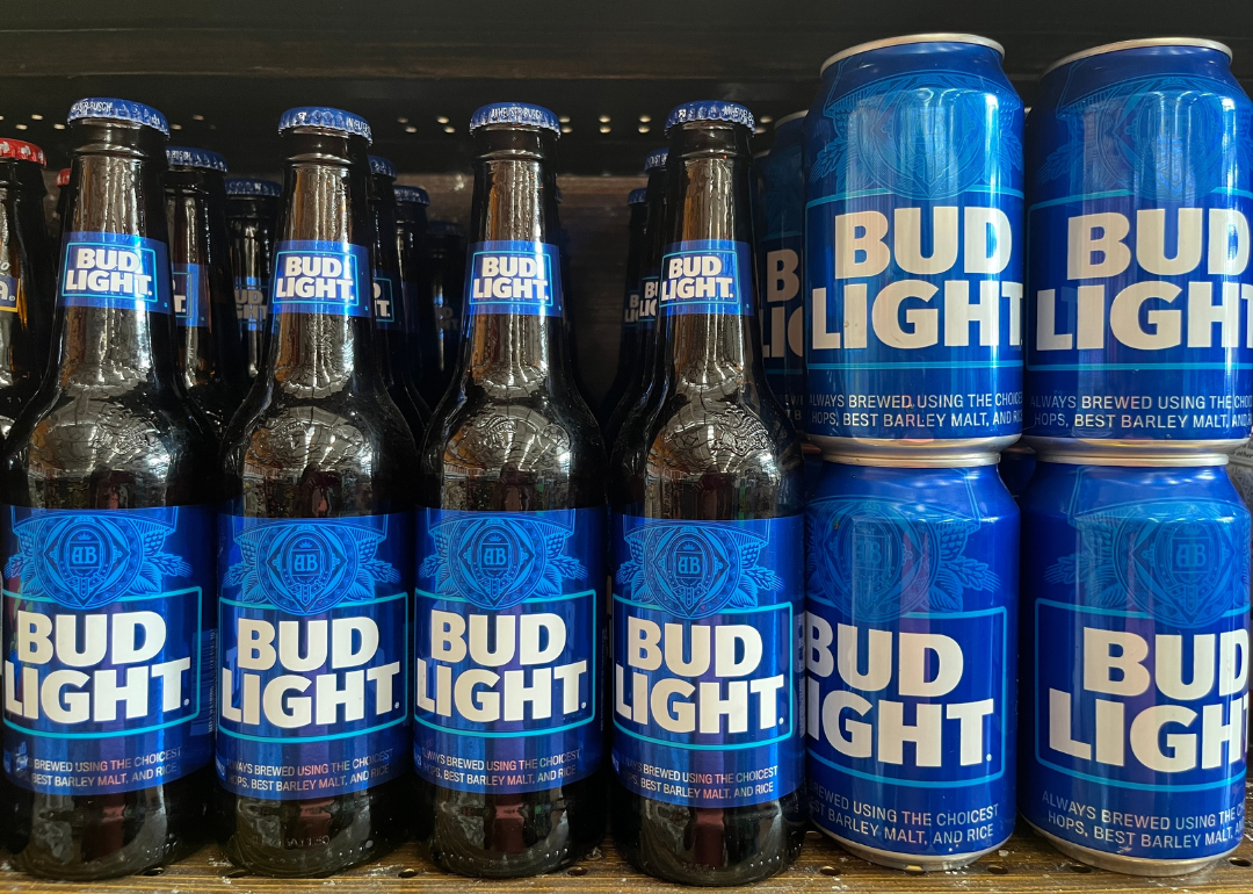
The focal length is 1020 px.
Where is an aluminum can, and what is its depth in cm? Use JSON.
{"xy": [913, 252], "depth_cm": 28.9}
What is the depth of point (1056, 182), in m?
0.302
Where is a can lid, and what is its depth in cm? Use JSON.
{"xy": [1143, 45], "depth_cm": 29.5}
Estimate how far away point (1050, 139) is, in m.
0.305
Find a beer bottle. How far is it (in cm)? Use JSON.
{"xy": [710, 554], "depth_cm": 28.6}
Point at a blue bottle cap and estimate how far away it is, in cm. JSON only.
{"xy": [118, 112], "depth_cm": 30.2}
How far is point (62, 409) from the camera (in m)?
0.299
